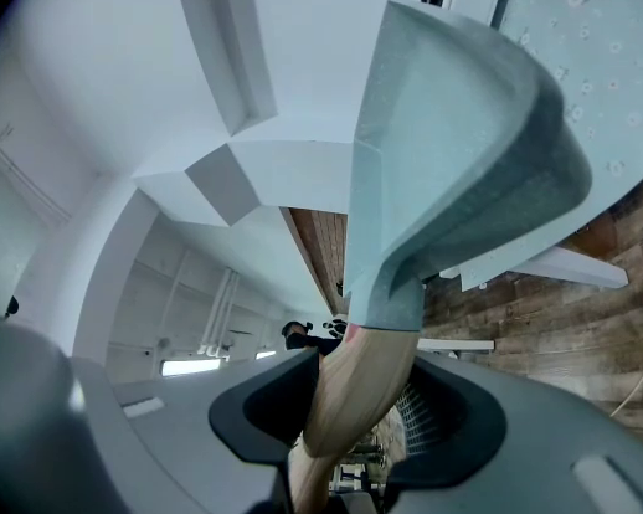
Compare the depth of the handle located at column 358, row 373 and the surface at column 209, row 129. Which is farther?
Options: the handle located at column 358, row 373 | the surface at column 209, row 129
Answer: the surface at column 209, row 129
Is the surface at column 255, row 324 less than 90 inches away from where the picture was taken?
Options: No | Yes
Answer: No
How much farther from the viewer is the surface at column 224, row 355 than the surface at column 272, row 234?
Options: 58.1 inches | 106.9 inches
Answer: 58.1 inches
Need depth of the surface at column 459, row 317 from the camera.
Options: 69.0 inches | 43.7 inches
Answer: 43.7 inches
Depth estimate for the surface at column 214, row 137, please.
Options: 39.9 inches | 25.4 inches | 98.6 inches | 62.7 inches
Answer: 25.4 inches
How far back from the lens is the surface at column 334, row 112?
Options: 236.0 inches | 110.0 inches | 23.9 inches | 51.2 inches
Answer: 23.9 inches
